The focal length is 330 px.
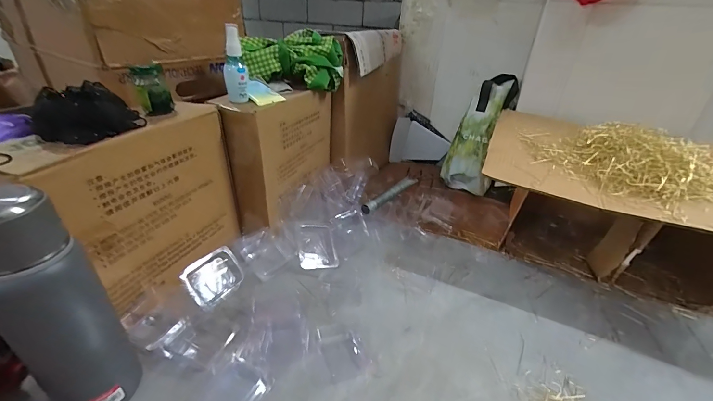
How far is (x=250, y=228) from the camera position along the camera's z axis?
65.0 centimetres

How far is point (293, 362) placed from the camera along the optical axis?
445 mm

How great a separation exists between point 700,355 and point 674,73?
547 millimetres

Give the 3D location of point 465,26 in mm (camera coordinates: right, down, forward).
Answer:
(299, -477, 895)

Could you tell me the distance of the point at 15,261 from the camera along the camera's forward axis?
1.004 ft

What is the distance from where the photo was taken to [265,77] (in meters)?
0.665

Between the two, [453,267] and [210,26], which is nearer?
[453,267]

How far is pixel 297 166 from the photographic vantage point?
27.85 inches

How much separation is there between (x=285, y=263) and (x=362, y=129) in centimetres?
45.1

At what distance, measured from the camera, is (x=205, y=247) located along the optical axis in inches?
23.28

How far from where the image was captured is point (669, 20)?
0.641 meters

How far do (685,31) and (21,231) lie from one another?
41.93 inches

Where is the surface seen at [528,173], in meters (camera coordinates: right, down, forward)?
(0.287, -0.045, 0.544)

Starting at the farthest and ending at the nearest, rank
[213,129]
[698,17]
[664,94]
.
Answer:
[664,94]
[698,17]
[213,129]

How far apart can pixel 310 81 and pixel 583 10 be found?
57.9 centimetres

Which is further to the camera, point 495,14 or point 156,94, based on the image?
point 495,14

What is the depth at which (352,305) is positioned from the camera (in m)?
0.541

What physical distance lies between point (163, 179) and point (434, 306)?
46.7 centimetres

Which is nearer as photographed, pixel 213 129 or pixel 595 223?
pixel 213 129

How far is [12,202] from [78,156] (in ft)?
0.408

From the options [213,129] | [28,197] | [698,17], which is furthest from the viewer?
[698,17]

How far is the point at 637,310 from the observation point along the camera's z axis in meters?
0.567

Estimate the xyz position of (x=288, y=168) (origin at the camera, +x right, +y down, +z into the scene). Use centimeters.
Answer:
(-13.9, -6.5, 66.8)
